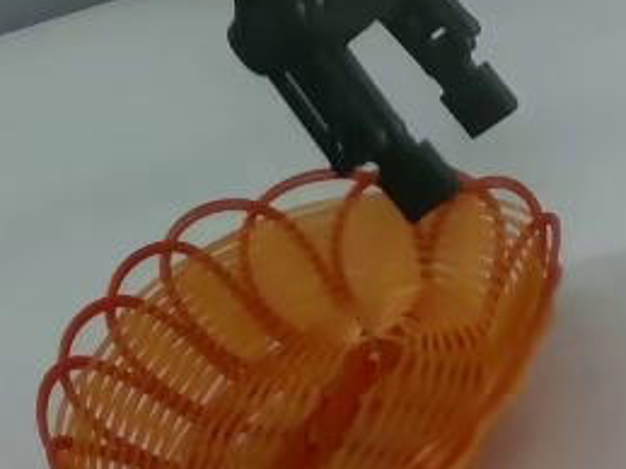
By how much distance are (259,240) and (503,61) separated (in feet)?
0.726

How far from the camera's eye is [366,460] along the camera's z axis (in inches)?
16.03

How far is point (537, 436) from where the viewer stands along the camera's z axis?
42.1cm

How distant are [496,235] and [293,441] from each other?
0.297 ft

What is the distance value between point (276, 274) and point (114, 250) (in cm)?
11.2

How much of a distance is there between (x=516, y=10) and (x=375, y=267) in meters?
0.277

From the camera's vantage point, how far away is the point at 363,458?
1.340 feet

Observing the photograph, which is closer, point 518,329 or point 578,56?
point 518,329

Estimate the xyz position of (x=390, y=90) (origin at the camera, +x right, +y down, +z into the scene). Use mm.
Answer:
(35, -64, 655)

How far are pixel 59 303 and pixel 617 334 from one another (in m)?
0.205

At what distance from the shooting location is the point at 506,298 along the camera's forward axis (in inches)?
17.14

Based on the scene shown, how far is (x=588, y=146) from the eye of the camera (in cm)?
57.1

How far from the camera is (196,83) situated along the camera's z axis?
705 millimetres

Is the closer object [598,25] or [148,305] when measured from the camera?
[148,305]

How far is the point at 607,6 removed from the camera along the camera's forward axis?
693mm

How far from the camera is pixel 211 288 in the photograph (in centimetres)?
47.3

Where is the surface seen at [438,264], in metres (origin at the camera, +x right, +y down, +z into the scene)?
(0.040, 0.010, 0.464)

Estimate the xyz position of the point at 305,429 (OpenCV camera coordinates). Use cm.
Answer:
(-0.2, 5.7, 42.6)

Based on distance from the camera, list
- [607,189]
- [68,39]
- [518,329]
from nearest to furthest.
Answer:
[518,329], [607,189], [68,39]

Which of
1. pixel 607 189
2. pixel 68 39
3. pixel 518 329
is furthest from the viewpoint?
pixel 68 39

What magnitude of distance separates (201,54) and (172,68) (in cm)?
1.9

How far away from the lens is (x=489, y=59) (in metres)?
0.666
